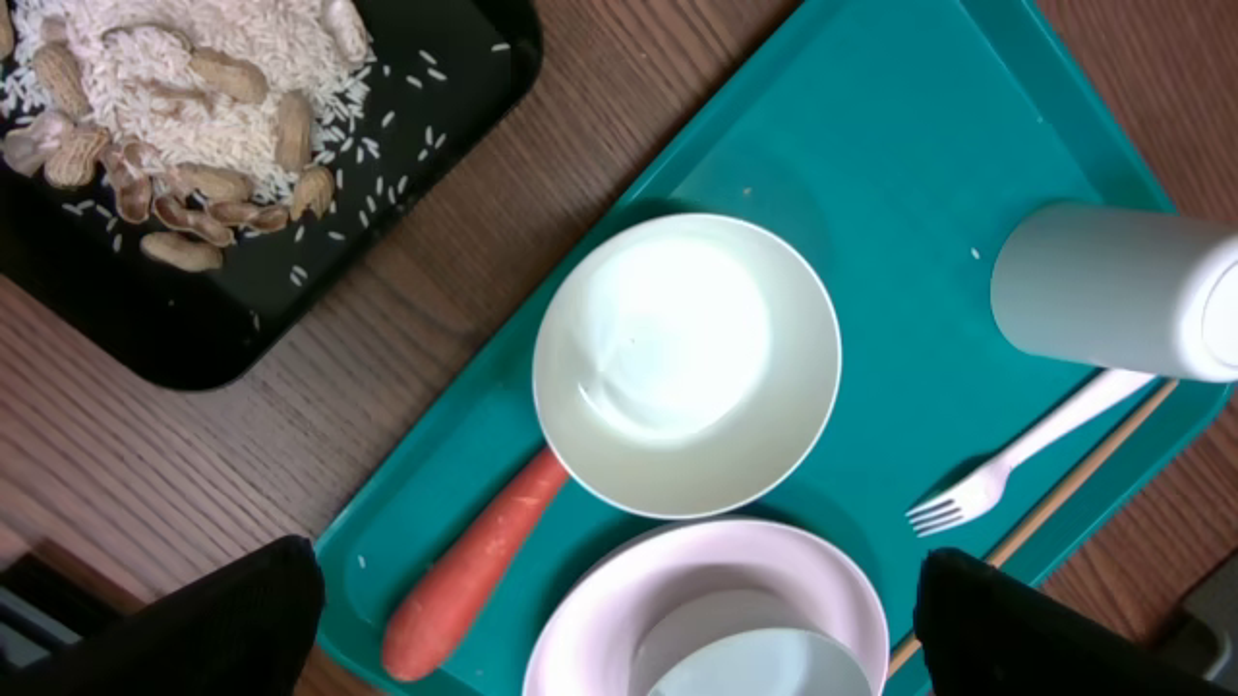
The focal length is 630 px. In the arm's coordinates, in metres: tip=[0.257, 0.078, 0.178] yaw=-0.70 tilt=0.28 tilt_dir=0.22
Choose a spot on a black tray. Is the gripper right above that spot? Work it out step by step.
Black tray: at (186, 325)
Going straight down, the gripper lands at: (552, 353)
Offset right in the picture ≈ -0.142 m
Offset up in the picture ≈ 0.006 m
Picture right, in the arm's axes = (cos(yaw), sin(yaw)) = (cos(-0.70), sin(-0.70)) = (0.765, -0.644)
Picture up, in the arm's axes = (-sin(yaw), cos(yaw)) = (0.644, 0.765)
Move = offset right × picture right + offset up × picture up = -0.142 × (0.765, -0.644) + 0.006 × (0.644, 0.765) = (-0.105, 0.096) m
New position = tip + move = (0.257, 0.078) + (-0.105, 0.096) = (0.152, 0.174) m
Distance to move = √((-0.105)² + 0.096²) = 0.142 m
Lined up (within 0.02 m)? 0.142 ≥ 0.02, so no
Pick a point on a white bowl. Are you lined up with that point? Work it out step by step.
White bowl: at (689, 348)
Going straight down, the gripper lands at: (552, 353)
Offset right in the picture ≈ 0.063 m
Offset up in the picture ≈ -0.010 m
Picture right, in the arm's axes = (cos(yaw), sin(yaw)) = (cos(-0.70), sin(-0.70)) = (0.765, -0.644)
Picture up, in the arm's axes = (-sin(yaw), cos(yaw)) = (0.644, 0.765)
Move = offset right × picture right + offset up × picture up = 0.063 × (0.765, -0.644) + (-0.010) × (0.644, 0.765) = (0.042, -0.048) m
New position = tip + move = (0.257, 0.078) + (0.042, -0.048) = (0.299, 0.030) m
Distance to move = √(0.042² + (-0.048)²) = 0.064 m
Lined up (within 0.02 m)? 0.064 ≥ 0.02, so no
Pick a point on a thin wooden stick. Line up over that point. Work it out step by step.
Thin wooden stick: at (1111, 443)
Going straight down, the gripper lands at: (552, 353)
Offset right in the picture ≈ 0.295 m
Offset up in the picture ≈ -0.068 m
Picture right, in the arm's axes = (cos(yaw), sin(yaw)) = (cos(-0.70), sin(-0.70)) = (0.765, -0.644)
Picture up, in the arm's axes = (-sin(yaw), cos(yaw)) = (0.644, 0.765)
Move = offset right × picture right + offset up × picture up = 0.295 × (0.765, -0.644) + (-0.068) × (0.644, 0.765) = (0.182, -0.242) m
New position = tip + move = (0.257, 0.078) + (0.182, -0.242) = (0.439, -0.164) m
Distance to move = √(0.182² + (-0.242)²) = 0.303 m
Already lined up (within 0.02 m)? 0.303 ≥ 0.02, so no
